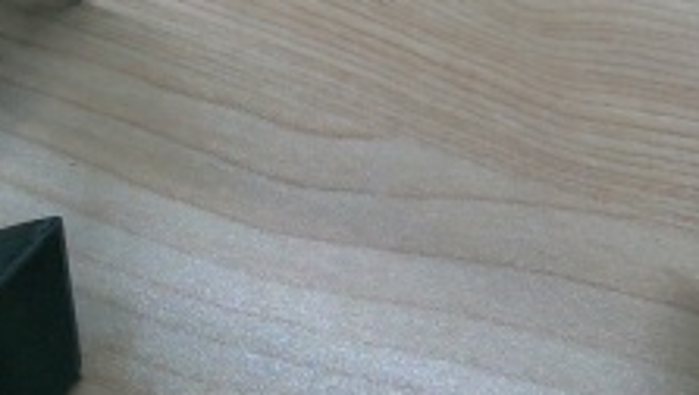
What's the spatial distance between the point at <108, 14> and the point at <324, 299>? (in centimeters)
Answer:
6.9 cm
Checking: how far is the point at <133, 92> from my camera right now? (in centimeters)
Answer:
11.8 cm
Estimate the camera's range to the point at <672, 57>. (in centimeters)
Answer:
12.2 cm
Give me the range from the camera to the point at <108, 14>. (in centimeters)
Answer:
12.6 cm
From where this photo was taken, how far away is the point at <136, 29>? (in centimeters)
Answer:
12.4 cm
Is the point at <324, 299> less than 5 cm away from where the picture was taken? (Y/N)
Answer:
N
